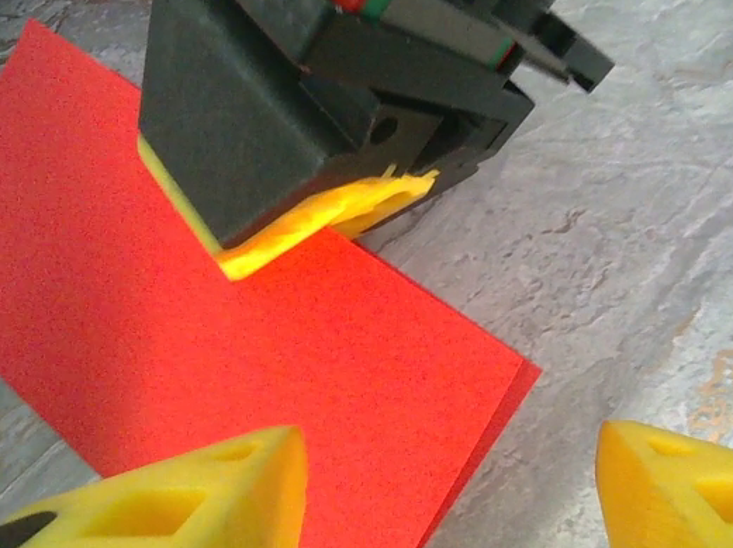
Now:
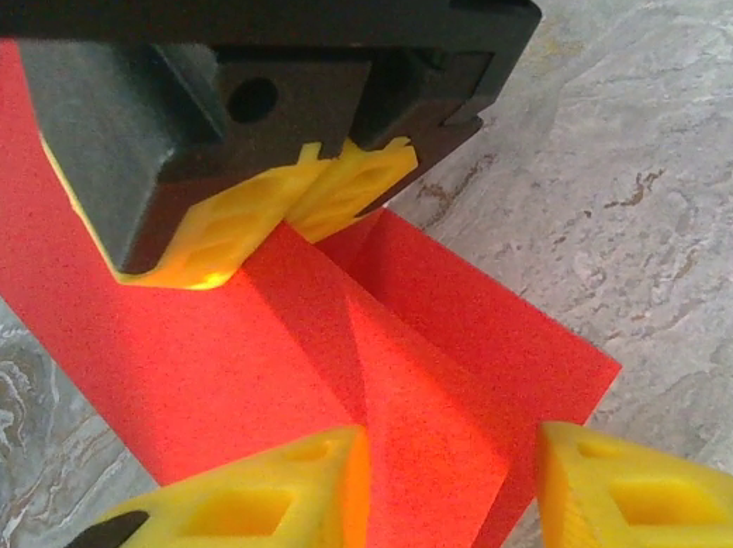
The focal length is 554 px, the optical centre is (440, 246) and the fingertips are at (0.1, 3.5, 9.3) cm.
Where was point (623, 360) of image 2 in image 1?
[554, 350]
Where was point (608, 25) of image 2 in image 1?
[547, 101]
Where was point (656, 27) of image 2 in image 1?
[581, 107]
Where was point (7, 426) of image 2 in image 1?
out of view
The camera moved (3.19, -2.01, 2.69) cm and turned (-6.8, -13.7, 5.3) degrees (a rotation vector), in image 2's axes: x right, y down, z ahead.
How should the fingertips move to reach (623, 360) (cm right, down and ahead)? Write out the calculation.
Same point in image 1: (554, 350)
Lens distortion: small
Corrected for the turn = (554, 350) rotated by (6.8, 13.7, -5.3) degrees = (706, 271)
Parallax in y = 271 − 360 = -89 px
Pixels from centre = 271 − 246 = 25 px
Depth = (focal length × move down − pixels from centre × move ahead) / parallax = (554 × (-2.01) − 25 × 2.69) / (-89) = (-1113.54 − 67.25) / (-89) = -1180.79 / (-89) = 13.3 cm
Right of the camera = (x − centre x) × depth / focal length = (623 − 440) × 13.3 / 554 = 4.4 cm
Down from the camera = (y − centre y) × depth / focal length = (360 − 246) × 13.3 / 554 = 2.7 cm
From the fingertips = (right, down, depth) − fingertips = (4.4, 2.7, 13.3) − (0.1, 3.5, 9.3) = (4.3, -0.8, 4.0) cm
Would closing now pinch that exact spot? no
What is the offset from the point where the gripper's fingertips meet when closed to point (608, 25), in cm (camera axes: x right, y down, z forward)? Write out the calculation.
Same point in image 1: (547, 101)
Lens distortion: small
Corrected for the turn = (547, 101) rotated by (6.8, 13.7, -5.3) degrees = (683, -4)
Parallax in x = 683 − 608 = 75 px
Pixels from centre = 683 − 440 = 243 px
Depth = (focal length × move right − pixels from centre × move ahead) / parallax = (554 × 3.19 − 243 × 2.69) / 75 = (1767.26 − 653.67) / 75 = 1113.59 / 75 = 14.8 cm
Right of the camera = (x − centre x) × depth / focal length = (608 − 440) × 14.8 / 554 = 4.5 cm
Down from the camera = (y − centre y) × depth / focal length = (25 − 246) × 14.8 / 554 = -5.9 cm
From the fingertips = (right, down, depth) − fingertips = (4.5, -5.9, 14.8) − (0.1, 3.5, 9.3) = (4.4, -9.4, 5.5) cm
Would closing now pinch that exact spot? no
